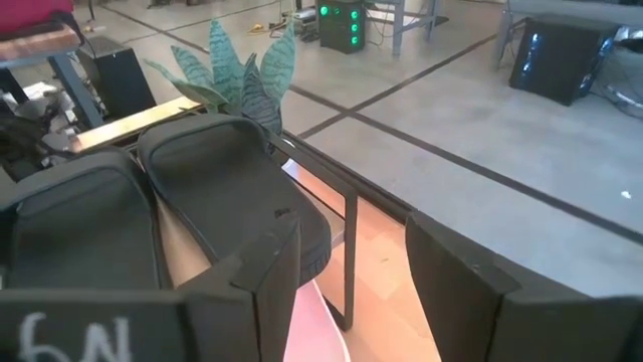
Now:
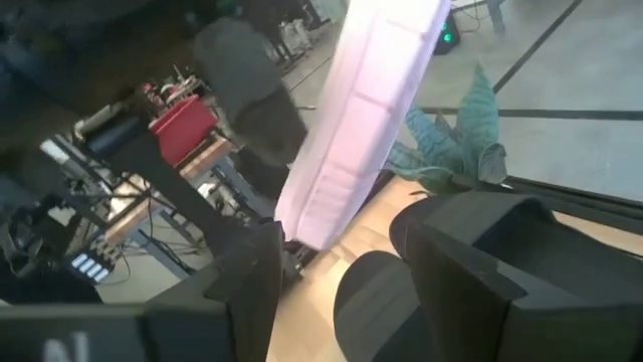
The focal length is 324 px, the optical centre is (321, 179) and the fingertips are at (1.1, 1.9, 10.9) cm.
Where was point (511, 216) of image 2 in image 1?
[222, 129]
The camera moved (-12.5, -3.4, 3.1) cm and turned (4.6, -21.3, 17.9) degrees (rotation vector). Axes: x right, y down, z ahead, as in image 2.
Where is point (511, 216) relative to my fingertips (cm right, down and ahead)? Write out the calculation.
In image 1: (222, 129)
Lens distortion: small
Without the rotation = (222, 129) rotated by (-4.6, 21.3, -17.9) degrees = (338, 170)
Disparity in x = 338 − 511 = -173 px
Pixels from centre = 338 − 321 = 17 px
Depth = (focal length × move right − pixels from centre × move ahead) ÷ disparity = (324 × (-12.5) − 17 × 3.1) ÷ (-173) = (-4050 − 52.7) ÷ (-173) = -4102.7 ÷ (-173) = 23.7 cm
Right of the camera ≈ 14.1 cm
Down from the camera ≈ 2.7 cm
Offset = (right, down, depth) − fingertips = (14.1, 2.7, 23.7) − (1.1, 1.9, 10.9) = (13.0, 0.8, 12.8) cm
Between the fingers? no
